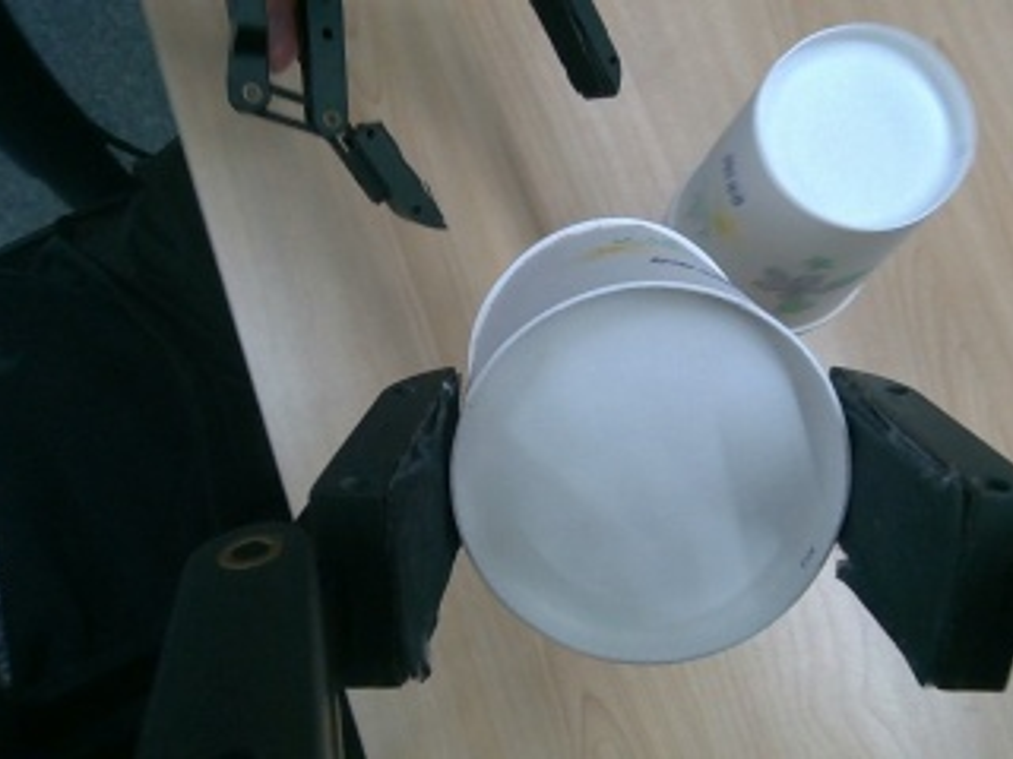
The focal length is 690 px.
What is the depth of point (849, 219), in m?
0.163
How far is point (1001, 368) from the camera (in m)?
0.335
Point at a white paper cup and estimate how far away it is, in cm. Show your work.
Location: (840, 156)
Endpoints: (757, 95), (907, 231)
Size in the image = √((907 − 757)² + (231 − 95)²) = 202 px
True size ≈ 4.9 cm
Depth = focal length × true size ÷ size in the image = 690 × 4.9 ÷ 202 = 16.7 cm
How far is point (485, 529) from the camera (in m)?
0.090
